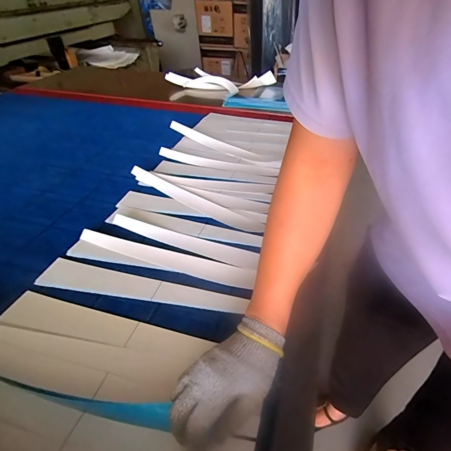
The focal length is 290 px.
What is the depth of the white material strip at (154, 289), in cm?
47.5
